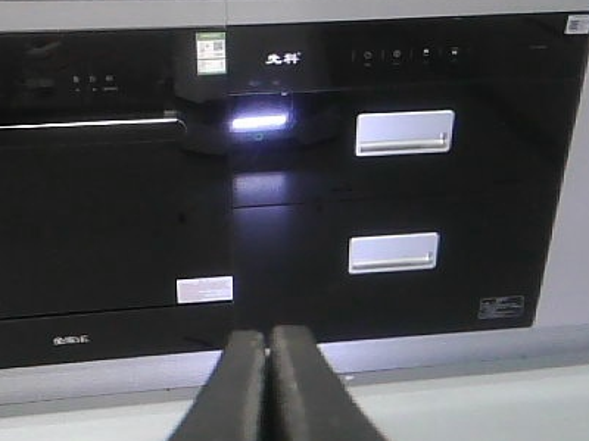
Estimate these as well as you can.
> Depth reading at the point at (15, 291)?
The point at (15, 291) sits about 122.7cm away.
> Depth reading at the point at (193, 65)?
The point at (193, 65) sits about 109.1cm away.
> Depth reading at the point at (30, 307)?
The point at (30, 307) sits about 124.8cm away.
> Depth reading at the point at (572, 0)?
The point at (572, 0) sits about 116.2cm away.
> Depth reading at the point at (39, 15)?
The point at (39, 15) sits about 101.7cm away.
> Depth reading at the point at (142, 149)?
The point at (142, 149) sits about 113.7cm away.
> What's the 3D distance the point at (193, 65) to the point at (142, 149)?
About 15.7cm apart.
